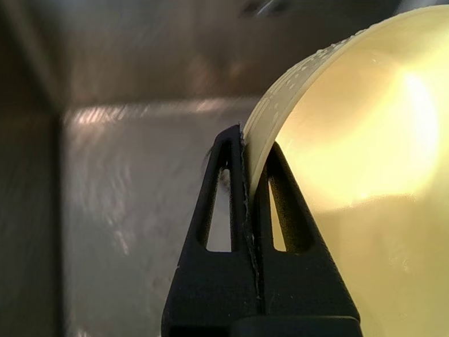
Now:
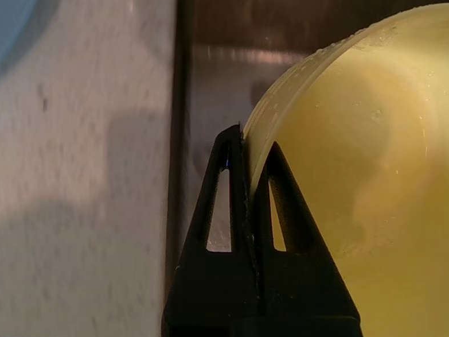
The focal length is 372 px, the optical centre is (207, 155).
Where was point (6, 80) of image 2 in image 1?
out of view
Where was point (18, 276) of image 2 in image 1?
out of view
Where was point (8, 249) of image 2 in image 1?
out of view
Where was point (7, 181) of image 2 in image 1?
out of view
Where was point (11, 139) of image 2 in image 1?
out of view
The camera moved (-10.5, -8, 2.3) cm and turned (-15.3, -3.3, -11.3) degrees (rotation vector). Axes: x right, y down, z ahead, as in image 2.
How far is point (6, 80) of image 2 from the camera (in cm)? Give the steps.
Same point in image 1: out of view, so can't triangulate
Estimated depth ≈ 19.1 cm
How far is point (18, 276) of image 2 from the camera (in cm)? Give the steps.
Same point in image 1: out of view, so can't triangulate
Estimated depth ≈ 18.5 cm
